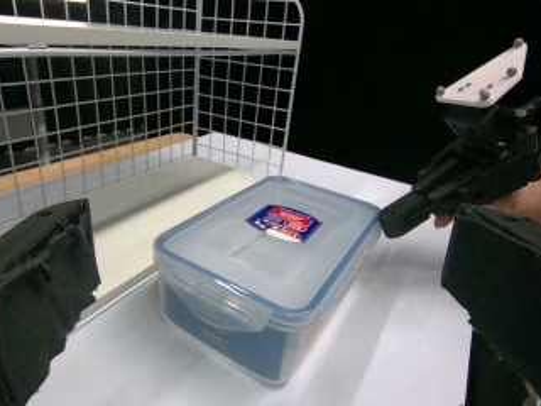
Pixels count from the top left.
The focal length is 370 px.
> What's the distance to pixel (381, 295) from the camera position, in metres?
Looks like 0.346 metres.
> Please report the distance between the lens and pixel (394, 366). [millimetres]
Its depth is about 272 millimetres.
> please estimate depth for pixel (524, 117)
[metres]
It's 0.297 metres away.
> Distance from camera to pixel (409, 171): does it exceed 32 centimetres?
yes
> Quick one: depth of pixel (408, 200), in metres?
0.331 metres, roughly.
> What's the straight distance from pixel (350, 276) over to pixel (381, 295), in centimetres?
Close to 7.5 centimetres.
